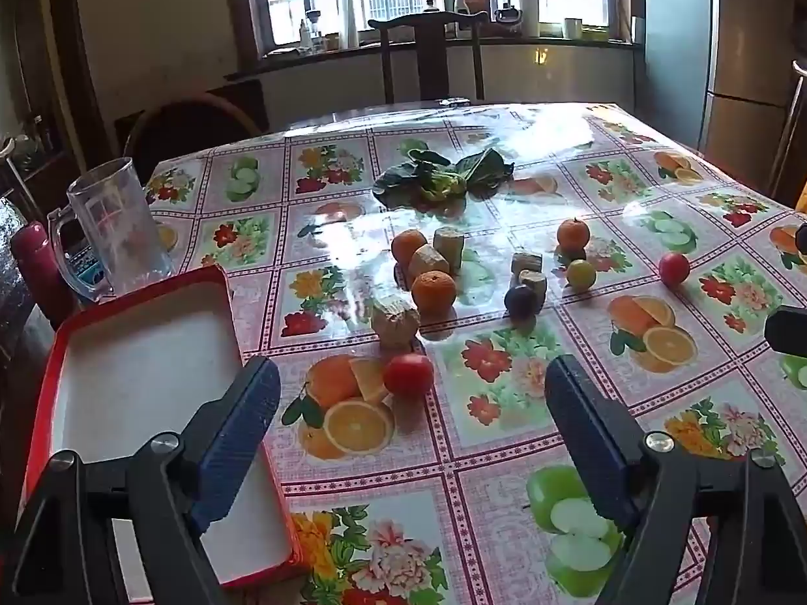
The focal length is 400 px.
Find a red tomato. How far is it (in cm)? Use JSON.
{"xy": [407, 373], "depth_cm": 25.6}
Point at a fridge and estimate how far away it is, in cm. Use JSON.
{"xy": [737, 94], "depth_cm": 107.4}
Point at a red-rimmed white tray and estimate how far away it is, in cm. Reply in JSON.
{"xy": [132, 364], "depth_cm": 29.5}
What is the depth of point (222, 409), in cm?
8.4
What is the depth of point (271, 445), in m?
0.237
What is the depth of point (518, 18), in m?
1.533
